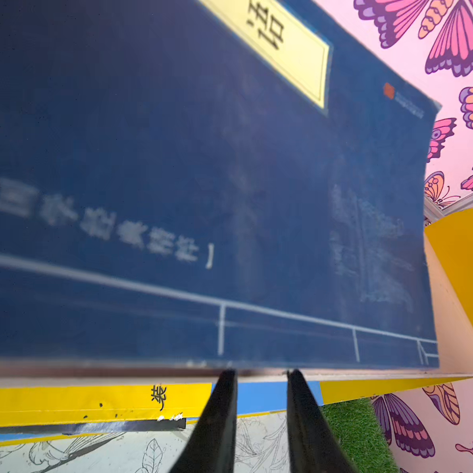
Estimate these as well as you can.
> which direction should the robot hand go, and how much, to face the top navy book straight on
I need it in inches. Digits only. Count right and down as positive.
-1, -3
> What depth would a depth sensor at the camera report for the top navy book? I need it in inches. Digits only.
3
